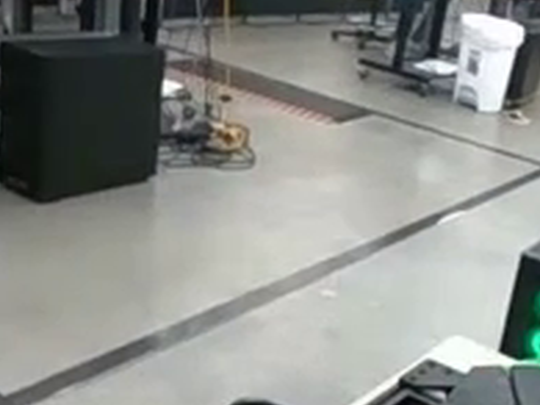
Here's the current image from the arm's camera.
how much farther the point at <427, 76> is than the point at <317, 264>: 304 centimeters
how much farther the point at <466, 18> is than the point at <139, 62>: 226 centimeters
the point at <436, 223> depth (from camera): 420 centimeters
range to the point at <145, 298>: 315 centimeters
viewer distance to the point at <361, 337>: 305 centimeters
3D dist the point at <436, 223> to the point at <139, 62>: 150 centimeters
